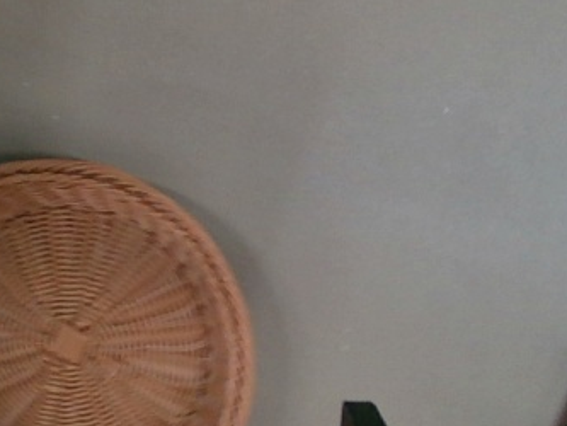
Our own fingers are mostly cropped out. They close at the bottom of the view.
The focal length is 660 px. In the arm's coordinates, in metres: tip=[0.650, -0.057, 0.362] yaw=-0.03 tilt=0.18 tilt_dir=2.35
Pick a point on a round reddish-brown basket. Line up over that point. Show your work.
Round reddish-brown basket: at (53, 299)
Where the gripper would land: (240, 242)
Offset right in the image ≈ -0.147 m
Offset up in the image ≈ -0.044 m
Image right, in the arm's axes = (cos(yaw), sin(yaw)) = (cos(-0.03), sin(-0.03)) = (1.000, -0.030)
Image up, in the arm's axes = (-sin(yaw), cos(yaw)) = (0.030, 1.000)
Move = offset right × image right + offset up × image up = -0.147 × (1.000, -0.030) + (-0.044) × (0.030, 1.000) = (-0.148, -0.040) m
Goal = tip + move = (0.650, -0.057) + (-0.148, -0.040) = (0.502, -0.097) m
Distance to move = √((-0.148)² + (-0.040)²) = 0.153 m
Lined up before the move (within 0.02 m)? 0.153 ≥ 0.02, so no
